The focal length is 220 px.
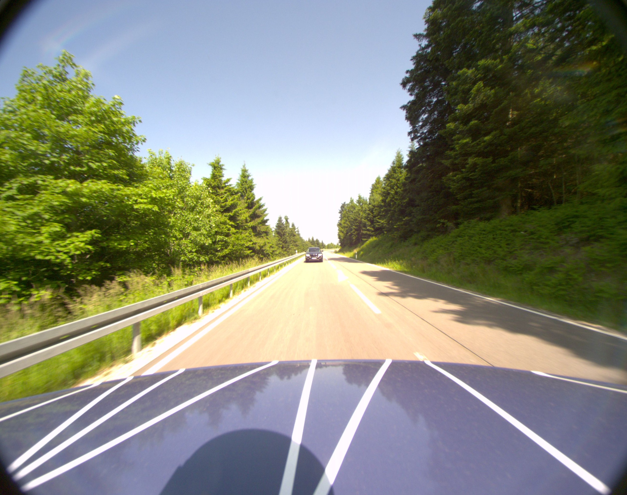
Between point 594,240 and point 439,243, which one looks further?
point 439,243

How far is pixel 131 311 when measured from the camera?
4.30m

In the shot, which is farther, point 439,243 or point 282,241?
point 282,241

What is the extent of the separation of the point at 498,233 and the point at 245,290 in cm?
1224

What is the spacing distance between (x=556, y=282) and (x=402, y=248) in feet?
53.3

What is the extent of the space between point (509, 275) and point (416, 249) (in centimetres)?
993

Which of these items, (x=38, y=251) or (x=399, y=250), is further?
(x=399, y=250)

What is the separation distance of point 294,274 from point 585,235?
12586 millimetres

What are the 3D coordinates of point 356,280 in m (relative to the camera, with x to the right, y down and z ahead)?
(2.04, 1.49, 10.66)

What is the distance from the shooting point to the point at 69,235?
7.47m

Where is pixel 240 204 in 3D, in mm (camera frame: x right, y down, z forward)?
(-7944, -4823, 23413)

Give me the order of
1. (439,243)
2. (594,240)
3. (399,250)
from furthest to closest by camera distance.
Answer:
(399,250) > (439,243) > (594,240)

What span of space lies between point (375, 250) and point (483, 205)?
64.1 ft

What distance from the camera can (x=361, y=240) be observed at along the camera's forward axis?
171 ft

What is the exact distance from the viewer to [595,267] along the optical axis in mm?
6289

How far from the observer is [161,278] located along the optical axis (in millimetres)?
10905

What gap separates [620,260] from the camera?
596 cm

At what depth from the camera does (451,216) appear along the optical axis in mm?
18153

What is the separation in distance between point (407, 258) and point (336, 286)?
1190 cm

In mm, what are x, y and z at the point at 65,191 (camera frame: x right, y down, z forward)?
(-6773, -1599, 5992)

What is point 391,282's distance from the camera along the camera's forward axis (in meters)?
10.3

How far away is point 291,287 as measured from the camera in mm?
9561

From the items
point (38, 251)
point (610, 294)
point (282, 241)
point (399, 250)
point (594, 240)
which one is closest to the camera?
point (610, 294)
